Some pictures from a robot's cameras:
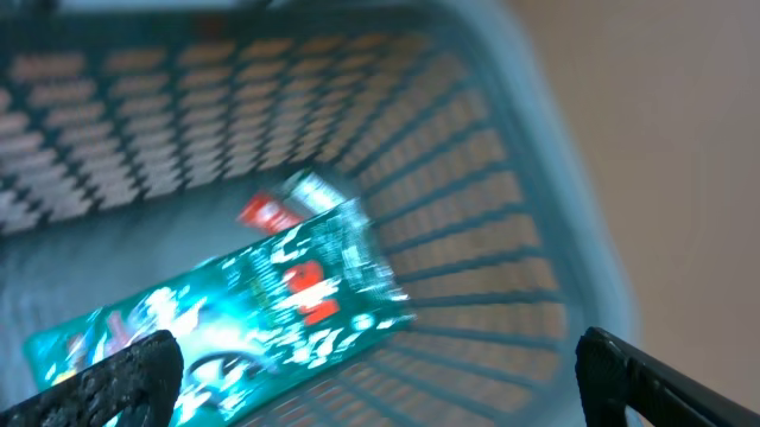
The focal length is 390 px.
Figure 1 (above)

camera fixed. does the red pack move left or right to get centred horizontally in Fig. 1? right
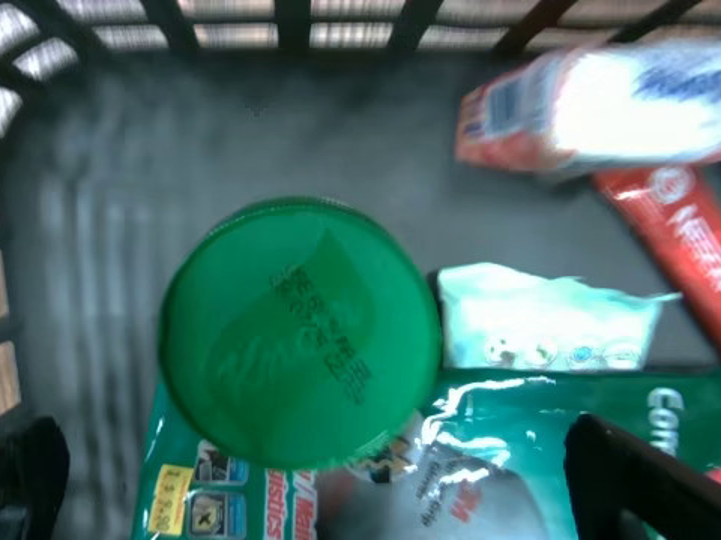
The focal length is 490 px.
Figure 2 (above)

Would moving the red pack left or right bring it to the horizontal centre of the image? left
